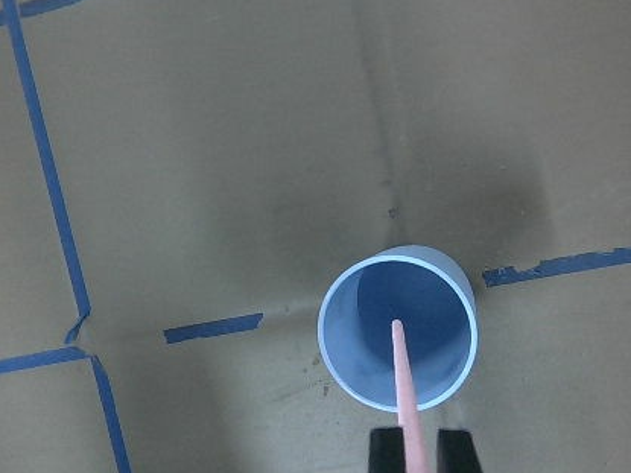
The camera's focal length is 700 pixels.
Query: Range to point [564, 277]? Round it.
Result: 16 in.
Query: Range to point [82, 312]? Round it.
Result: 20 in.
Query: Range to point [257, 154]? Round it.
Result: 18 in.
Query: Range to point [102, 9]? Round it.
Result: 19 in.
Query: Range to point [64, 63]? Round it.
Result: 19 in.
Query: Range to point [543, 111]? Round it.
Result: 16 in.
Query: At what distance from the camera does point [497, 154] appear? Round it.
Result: 16 in.
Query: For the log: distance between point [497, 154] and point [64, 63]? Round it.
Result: 12 in.
